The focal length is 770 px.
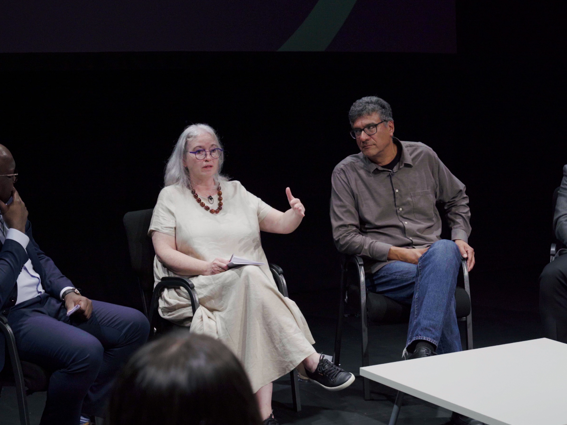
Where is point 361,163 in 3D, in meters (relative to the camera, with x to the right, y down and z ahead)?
(0.37, -0.23, 3.68)

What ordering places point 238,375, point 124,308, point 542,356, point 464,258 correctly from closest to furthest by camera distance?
point 238,375, point 542,356, point 124,308, point 464,258

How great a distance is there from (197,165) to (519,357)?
5.15 feet

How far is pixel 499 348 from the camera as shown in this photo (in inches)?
102

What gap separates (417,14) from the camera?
16.5ft

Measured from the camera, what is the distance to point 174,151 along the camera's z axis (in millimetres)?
3452

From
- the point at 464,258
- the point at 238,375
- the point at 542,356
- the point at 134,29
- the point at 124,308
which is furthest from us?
the point at 134,29

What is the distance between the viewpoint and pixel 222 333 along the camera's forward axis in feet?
9.76

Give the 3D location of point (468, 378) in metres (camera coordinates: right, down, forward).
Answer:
(0.54, 0.48, 2.26)

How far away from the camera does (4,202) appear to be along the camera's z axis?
2.67 meters

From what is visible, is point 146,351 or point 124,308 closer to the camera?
point 146,351

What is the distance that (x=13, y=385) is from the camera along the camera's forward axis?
253 cm

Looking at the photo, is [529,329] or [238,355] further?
[529,329]

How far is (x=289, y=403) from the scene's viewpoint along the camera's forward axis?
3.35 meters

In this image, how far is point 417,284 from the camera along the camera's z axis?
321 centimetres

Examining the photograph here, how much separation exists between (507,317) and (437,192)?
139 centimetres

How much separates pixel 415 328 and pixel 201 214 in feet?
3.34

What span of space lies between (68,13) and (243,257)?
1.73m

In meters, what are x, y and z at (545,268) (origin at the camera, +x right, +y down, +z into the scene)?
(1.19, 0.26, 3.52)

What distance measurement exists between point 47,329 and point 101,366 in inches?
11.5

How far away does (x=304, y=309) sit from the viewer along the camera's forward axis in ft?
16.4

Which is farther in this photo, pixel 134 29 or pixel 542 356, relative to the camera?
pixel 134 29

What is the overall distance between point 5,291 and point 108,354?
0.50m
